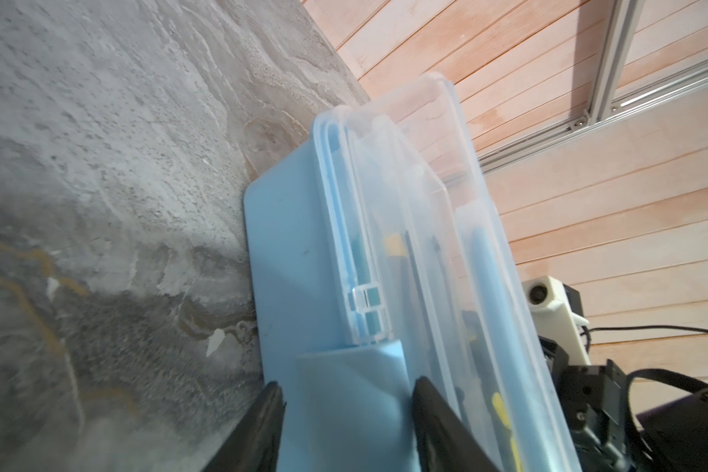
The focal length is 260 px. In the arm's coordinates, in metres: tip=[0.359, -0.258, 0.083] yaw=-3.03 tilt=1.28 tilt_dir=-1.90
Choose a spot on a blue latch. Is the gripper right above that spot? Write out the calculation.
Blue latch: at (357, 425)
Going straight down, the gripper lands at: (344, 397)
Gap right in the picture ~ 0.005 m
Gap up in the picture ~ -0.008 m
Picture right, in the arm's axes = (cos(yaw), sin(yaw)) = (cos(-3.03), sin(-3.03)) = (-0.994, -0.111)
Picture up, in the arm's axes = (-sin(yaw), cos(yaw)) = (0.111, -0.994)
Move = gap right * picture right + gap up * picture up = 0.005 * (-0.994, -0.111) + (-0.008) * (0.111, -0.994) = (-0.006, 0.007) m
New position = tip + move = (0.359, -0.258) + (-0.006, 0.007) = (0.353, -0.251) m
Length of the move = sqrt((-0.006)**2 + 0.007**2) = 0.009 m
Lined up (within 0.02 m)? 0.009 < 0.02, so yes
